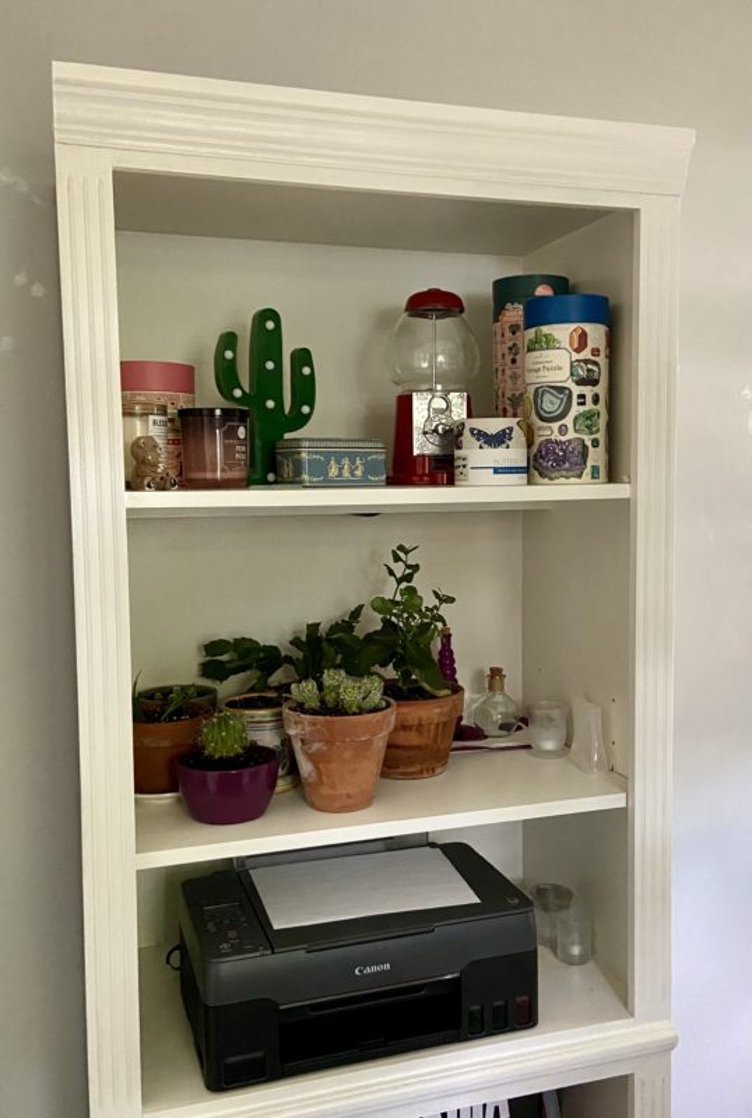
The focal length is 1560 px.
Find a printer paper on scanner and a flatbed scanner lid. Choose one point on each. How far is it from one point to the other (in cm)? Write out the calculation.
Printer paper on scanner: pixel (361, 886), depth ≈ 202.0 cm
Flatbed scanner lid: pixel (375, 896), depth ≈ 199.1 cm
Difference in the image plane ≈ 1.9 cm
Depth difference = 202.0 - 199.1 = 2.9 cm
Distance = √(difference in the image plane² + depth difference²) = √(1.9² + 2.9²) = 3.5 cm
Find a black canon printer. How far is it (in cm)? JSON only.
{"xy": [351, 957], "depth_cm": 188.6}
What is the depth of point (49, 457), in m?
2.07
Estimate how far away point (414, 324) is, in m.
2.11
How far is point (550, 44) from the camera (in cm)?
224.7
